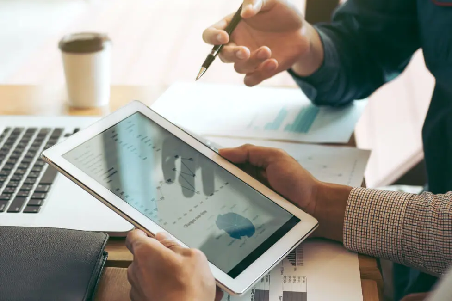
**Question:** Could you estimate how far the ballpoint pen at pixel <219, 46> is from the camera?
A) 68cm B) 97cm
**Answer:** B) 97cm

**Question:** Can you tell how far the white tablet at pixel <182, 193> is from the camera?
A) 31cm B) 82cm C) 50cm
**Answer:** B) 82cm

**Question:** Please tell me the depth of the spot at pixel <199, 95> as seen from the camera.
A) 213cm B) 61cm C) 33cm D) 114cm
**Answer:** D) 114cm

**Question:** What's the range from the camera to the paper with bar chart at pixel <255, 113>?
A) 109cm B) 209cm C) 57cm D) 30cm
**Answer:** A) 109cm

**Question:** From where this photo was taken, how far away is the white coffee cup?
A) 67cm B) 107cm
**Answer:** B) 107cm

